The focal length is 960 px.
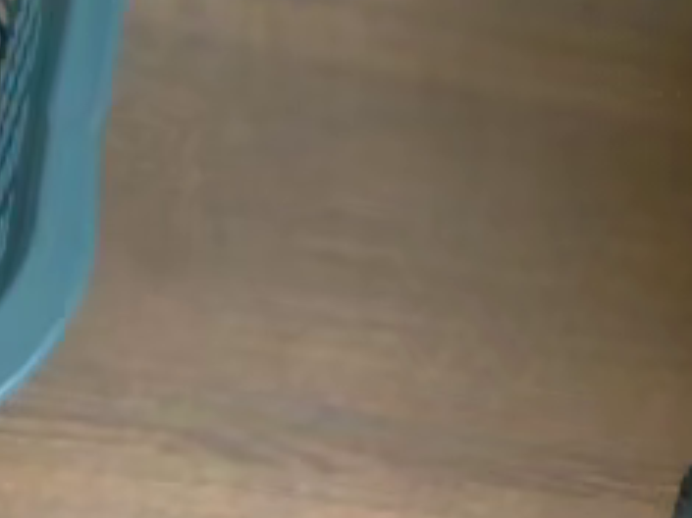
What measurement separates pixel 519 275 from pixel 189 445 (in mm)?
249

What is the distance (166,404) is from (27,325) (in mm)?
297

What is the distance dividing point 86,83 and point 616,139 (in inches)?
20.51

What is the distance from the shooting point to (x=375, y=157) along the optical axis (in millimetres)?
640

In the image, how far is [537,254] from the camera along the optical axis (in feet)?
2.180

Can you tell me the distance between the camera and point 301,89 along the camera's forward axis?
636 millimetres

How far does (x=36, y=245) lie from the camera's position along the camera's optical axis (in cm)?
25.6

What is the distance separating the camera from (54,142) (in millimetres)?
267

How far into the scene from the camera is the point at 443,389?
606 millimetres

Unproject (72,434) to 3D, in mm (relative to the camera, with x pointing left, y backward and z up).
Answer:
(149, -513, -95)

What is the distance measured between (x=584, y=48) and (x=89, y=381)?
17.58 inches

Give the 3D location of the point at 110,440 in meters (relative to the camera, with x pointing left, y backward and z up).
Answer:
(0.129, -0.520, -0.099)

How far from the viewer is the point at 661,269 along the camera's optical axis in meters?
0.699

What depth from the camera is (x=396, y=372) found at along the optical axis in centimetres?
59.8

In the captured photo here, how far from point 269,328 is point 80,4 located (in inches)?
12.42

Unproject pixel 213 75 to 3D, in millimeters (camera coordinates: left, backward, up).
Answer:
(87, -614, 120)

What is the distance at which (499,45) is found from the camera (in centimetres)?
71.1

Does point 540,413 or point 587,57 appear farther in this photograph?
point 587,57

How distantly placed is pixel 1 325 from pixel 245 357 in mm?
323
